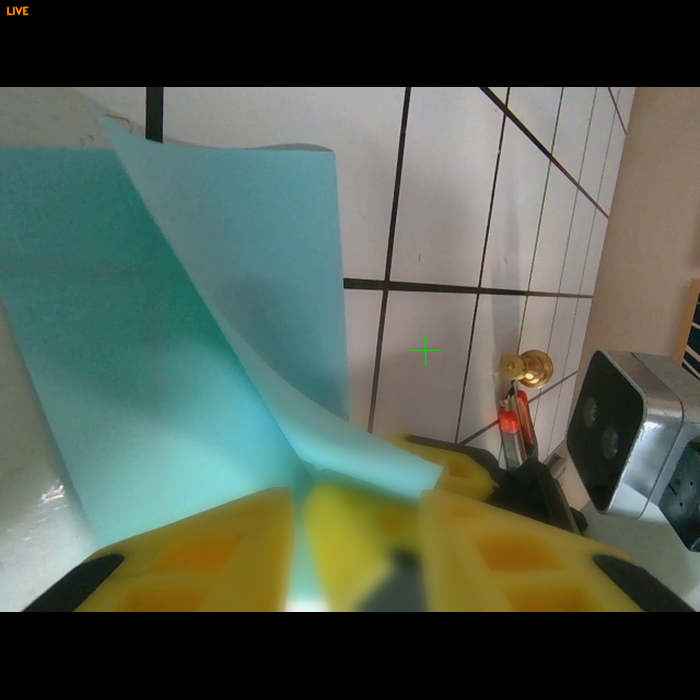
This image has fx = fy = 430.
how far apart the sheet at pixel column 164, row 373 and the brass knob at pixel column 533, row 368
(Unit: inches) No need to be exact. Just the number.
11
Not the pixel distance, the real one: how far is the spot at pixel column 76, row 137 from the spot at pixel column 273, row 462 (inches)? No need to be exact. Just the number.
4
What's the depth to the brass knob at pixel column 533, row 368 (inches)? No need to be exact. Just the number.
13
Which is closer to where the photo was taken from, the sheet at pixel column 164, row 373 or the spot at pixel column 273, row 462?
sheet at pixel column 164, row 373
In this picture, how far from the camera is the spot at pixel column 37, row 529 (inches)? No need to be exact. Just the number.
4
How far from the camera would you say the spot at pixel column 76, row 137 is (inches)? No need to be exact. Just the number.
3
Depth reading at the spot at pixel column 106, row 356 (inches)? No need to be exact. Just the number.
4
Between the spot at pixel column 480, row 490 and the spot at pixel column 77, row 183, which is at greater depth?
spot at pixel column 480, row 490
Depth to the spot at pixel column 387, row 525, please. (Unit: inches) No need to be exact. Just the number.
5
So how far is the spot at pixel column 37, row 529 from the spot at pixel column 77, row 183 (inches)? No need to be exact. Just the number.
3
